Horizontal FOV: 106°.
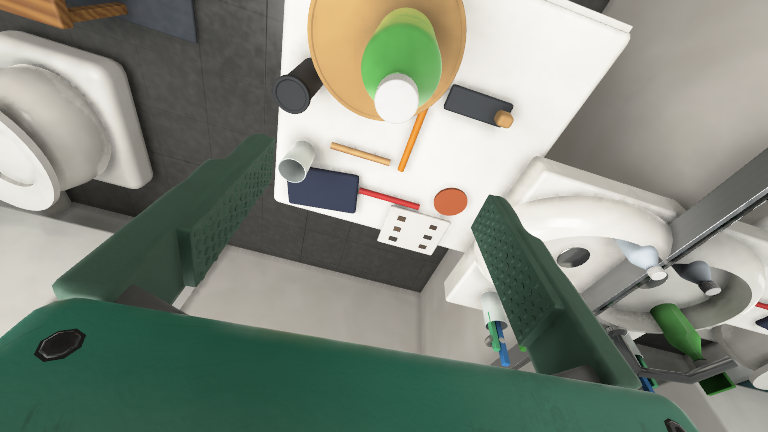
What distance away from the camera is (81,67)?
1.298 metres

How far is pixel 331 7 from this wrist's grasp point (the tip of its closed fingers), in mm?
330

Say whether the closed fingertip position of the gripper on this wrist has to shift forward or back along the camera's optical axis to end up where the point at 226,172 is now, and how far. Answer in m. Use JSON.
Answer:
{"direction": "back", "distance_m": 0.048}

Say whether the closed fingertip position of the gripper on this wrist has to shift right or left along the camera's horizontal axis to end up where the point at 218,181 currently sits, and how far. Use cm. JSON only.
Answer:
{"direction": "left", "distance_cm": 5.1}

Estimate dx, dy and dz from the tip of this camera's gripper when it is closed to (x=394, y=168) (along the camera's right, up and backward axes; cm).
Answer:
(2.6, 9.9, -55.9)

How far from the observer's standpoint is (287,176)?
2.129 ft

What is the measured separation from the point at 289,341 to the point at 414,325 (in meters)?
2.286

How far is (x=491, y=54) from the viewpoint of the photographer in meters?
0.535

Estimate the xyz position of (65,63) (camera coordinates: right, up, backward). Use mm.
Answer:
(-1397, 669, -1290)

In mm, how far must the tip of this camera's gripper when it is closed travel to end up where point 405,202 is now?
609

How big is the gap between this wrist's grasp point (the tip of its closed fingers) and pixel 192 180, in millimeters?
80

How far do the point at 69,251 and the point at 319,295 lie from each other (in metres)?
1.332

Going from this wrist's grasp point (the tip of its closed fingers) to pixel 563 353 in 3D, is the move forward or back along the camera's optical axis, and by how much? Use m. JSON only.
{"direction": "back", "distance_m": 0.058}

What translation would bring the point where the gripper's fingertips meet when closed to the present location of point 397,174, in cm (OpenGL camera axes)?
(3.4, 8.7, -56.9)

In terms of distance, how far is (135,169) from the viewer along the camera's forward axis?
65.43 inches

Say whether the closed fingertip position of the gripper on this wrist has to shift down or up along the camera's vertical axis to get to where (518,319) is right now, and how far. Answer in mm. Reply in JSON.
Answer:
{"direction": "down", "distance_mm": 51}

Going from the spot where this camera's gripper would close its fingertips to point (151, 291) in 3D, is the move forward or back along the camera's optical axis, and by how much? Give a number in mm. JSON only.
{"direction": "back", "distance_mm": 76}

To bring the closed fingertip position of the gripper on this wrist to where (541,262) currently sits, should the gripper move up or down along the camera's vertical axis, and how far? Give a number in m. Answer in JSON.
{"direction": "down", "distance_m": 0.031}

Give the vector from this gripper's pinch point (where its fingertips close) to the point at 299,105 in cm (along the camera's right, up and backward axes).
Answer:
(-13.8, 16.8, -33.9)

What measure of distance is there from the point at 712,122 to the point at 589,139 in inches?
14.40
